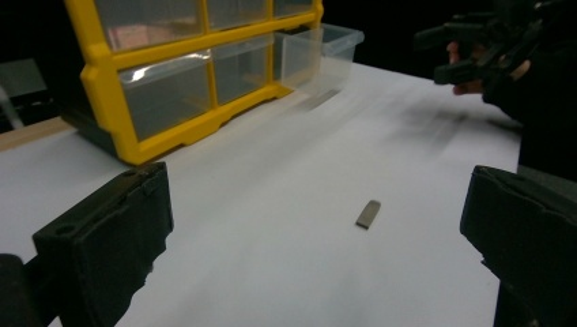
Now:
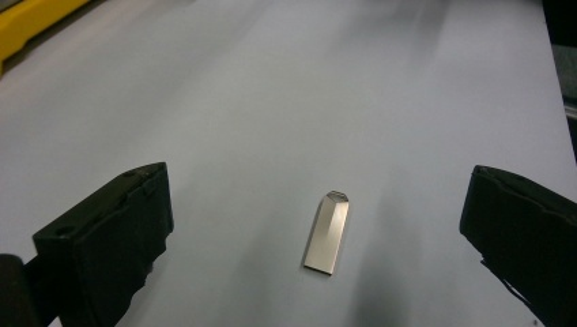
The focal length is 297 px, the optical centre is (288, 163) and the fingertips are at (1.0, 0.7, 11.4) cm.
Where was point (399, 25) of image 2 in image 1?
[426, 132]
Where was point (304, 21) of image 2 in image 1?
[371, 126]
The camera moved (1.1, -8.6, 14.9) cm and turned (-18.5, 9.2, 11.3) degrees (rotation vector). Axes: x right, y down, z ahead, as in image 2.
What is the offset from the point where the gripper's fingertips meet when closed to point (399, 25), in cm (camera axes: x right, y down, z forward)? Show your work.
In image 1: (426, 132)
Lens distortion: small
Without the rotation = (426, 132) rotated by (18.5, -9.2, -11.3) degrees = (364, 9)
Disparity in x = 364 - 399 = -35 px
Pixels from centre = 364 - 288 = 76 px
Depth = (focal length * move right - pixels from centre * move ahead) / disparity = (297 * 1.1 - 76 * 14.9) / (-35) = (326.7 - 1132.4) / (-35) = -805.7 / (-35) = 23.0 cm
Right of the camera: about 8.6 cm
Down from the camera: about -10.8 cm
Offset = (right, down, depth) - fingertips = (8.6, -10.8, 23.0) - (1.0, 0.7, 11.4) = (7.6, -11.5, 11.6) cm
If I closed now, would that point be between the fingertips? no
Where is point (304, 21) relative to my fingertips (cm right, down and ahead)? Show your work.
In image 1: (371, 126)
Lens distortion: small, but the parallax is too slight for a reliable depth
Depth: about 23.7 cm
Right of the camera: about 1.2 cm
Down from the camera: about -11.5 cm
Offset = (right, down, depth) - fingertips = (1.2, -11.5, 23.7) - (1.0, 0.7, 11.4) = (0.2, -12.2, 12.3) cm
If I closed now, would that point be between the fingertips? no
